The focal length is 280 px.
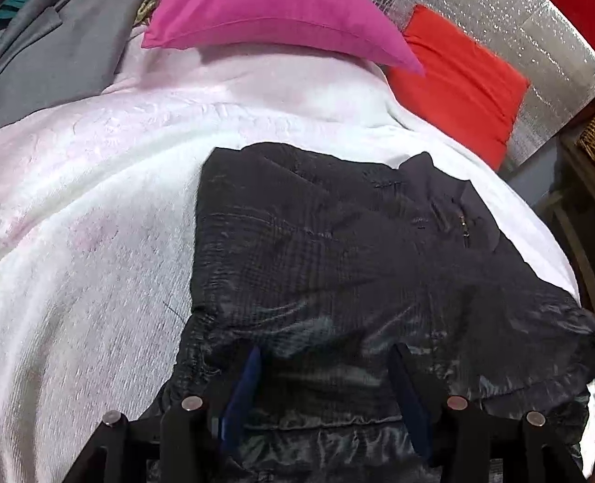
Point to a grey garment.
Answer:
(46, 62)

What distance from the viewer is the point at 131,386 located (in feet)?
0.402

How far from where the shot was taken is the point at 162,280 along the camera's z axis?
164 mm

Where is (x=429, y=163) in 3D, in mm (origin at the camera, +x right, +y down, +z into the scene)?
(169, -106, 335)

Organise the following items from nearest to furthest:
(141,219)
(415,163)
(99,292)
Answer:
(99,292) → (141,219) → (415,163)

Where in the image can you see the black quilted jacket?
(336,283)

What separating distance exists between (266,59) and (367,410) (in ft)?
1.387

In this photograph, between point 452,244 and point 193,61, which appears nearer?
point 452,244

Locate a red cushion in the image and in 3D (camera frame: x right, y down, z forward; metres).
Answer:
[456, 85], at (0.382, -0.409, 0.555)

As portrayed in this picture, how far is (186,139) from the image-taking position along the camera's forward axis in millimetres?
248

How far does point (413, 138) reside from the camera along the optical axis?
445 millimetres

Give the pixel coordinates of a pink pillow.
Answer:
(276, 12)

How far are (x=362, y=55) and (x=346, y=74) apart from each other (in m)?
0.040

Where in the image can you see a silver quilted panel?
(520, 30)

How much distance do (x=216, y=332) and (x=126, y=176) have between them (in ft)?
0.517

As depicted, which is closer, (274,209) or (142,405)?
(142,405)

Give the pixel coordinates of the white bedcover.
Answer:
[69,246]

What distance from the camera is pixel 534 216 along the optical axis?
54.5 cm

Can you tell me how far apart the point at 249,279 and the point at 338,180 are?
0.455ft

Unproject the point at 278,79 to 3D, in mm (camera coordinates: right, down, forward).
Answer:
(-31, -232, 356)

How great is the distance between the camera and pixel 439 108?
56.0 cm

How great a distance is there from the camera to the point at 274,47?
1.119ft

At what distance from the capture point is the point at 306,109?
370 millimetres
